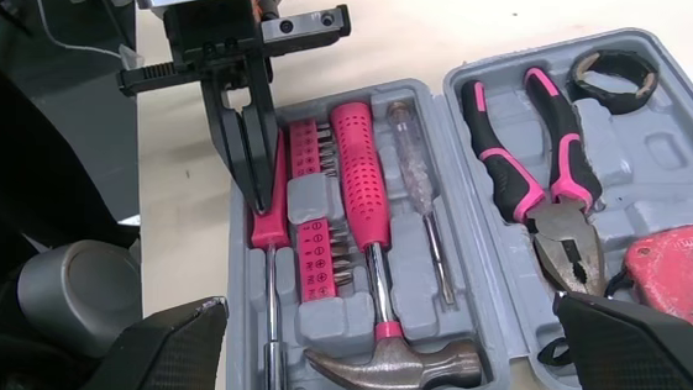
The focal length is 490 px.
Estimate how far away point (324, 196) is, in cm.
25.1
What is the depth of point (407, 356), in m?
0.201
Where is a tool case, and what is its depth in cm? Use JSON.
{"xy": [661, 158], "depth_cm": 23.5}
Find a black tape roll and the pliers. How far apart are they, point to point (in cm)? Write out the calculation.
Black tape roll: at (612, 62), depth ≈ 27.1 cm
Pliers: at (566, 238), depth ≈ 21.4 cm
Offset across the image ≈ 11.4 cm
Depth offset = 27.1 − 21.4 = 5.7 cm
Straight-line distance = √(offset across the image² + depth offset²) = √(11.4² + 5.7²) = 12.7 cm
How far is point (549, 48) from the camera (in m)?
0.273
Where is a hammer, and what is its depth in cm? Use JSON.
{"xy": [398, 373], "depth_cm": 19.8}
